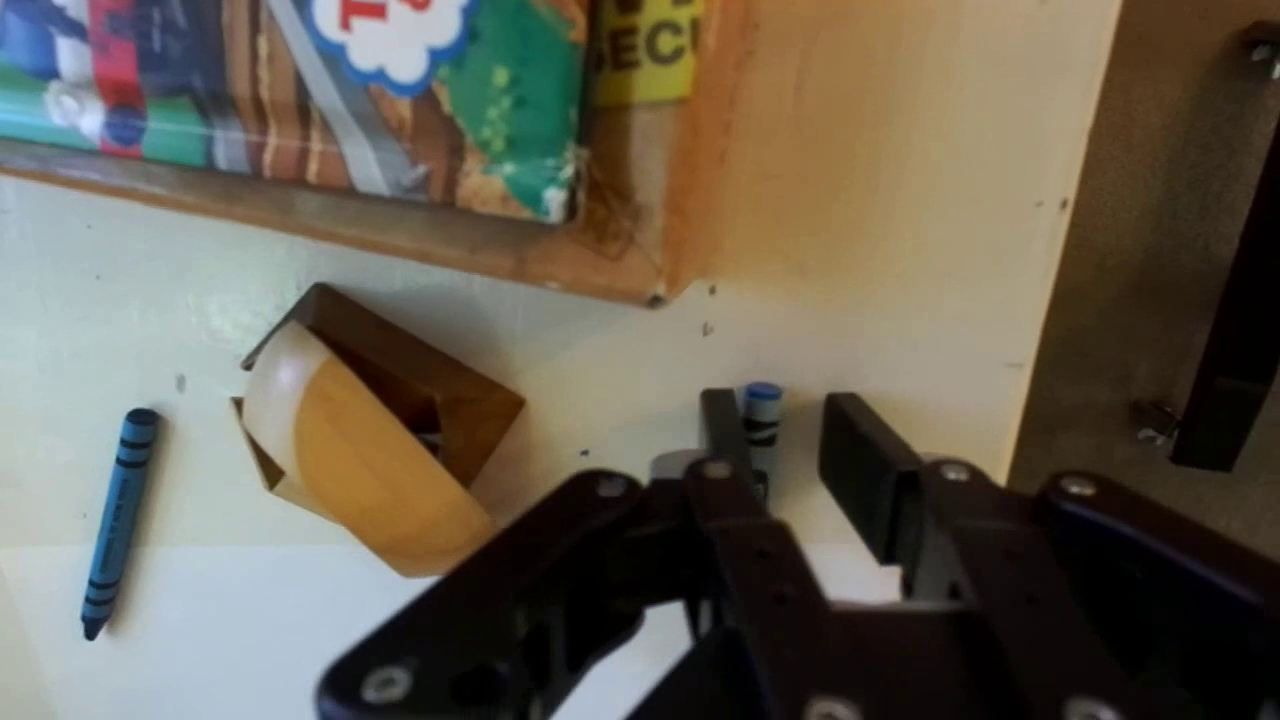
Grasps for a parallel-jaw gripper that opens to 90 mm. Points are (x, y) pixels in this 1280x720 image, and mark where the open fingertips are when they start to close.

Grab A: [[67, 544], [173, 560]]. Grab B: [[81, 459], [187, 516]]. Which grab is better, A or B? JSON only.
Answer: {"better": "B", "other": "slips"}

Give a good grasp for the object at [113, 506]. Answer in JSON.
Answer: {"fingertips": [[83, 507], [165, 552]]}

